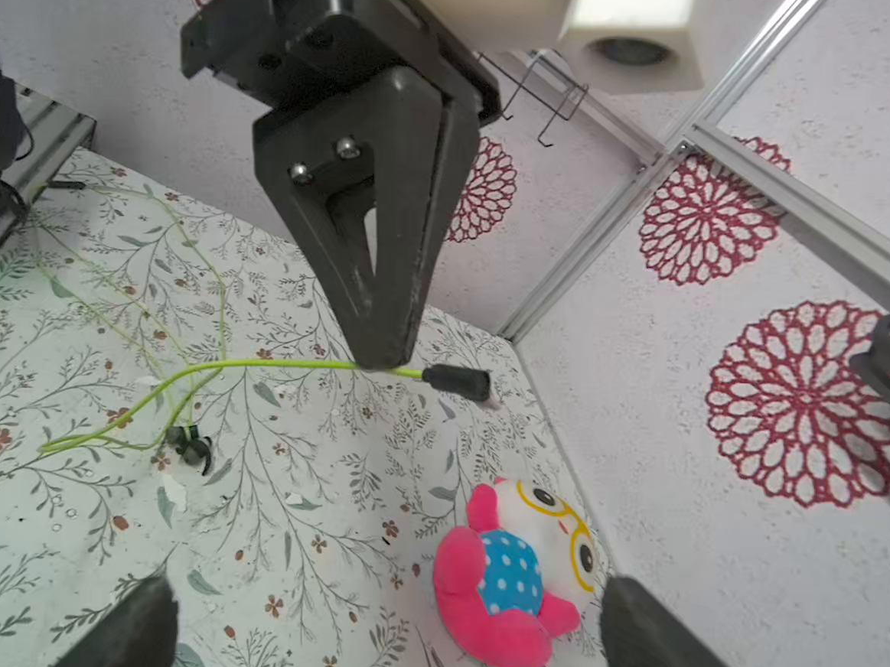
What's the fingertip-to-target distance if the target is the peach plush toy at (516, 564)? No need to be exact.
about 0.39 metres
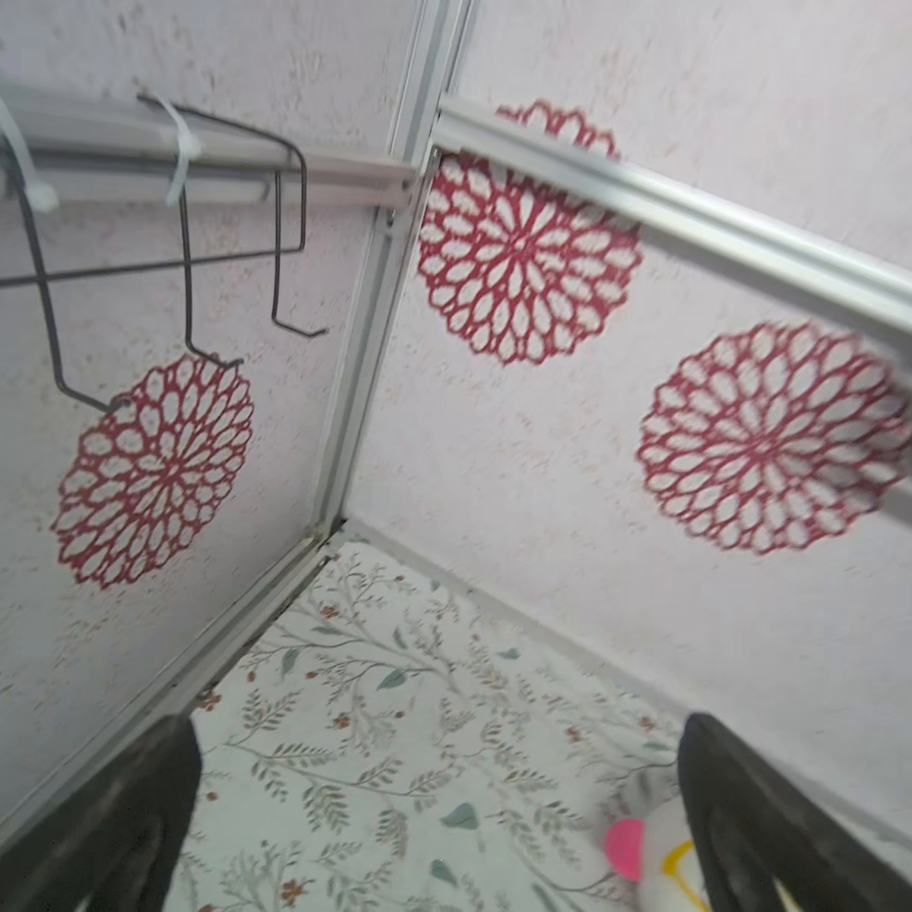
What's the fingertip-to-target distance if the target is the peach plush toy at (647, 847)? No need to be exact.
about 0.37 metres
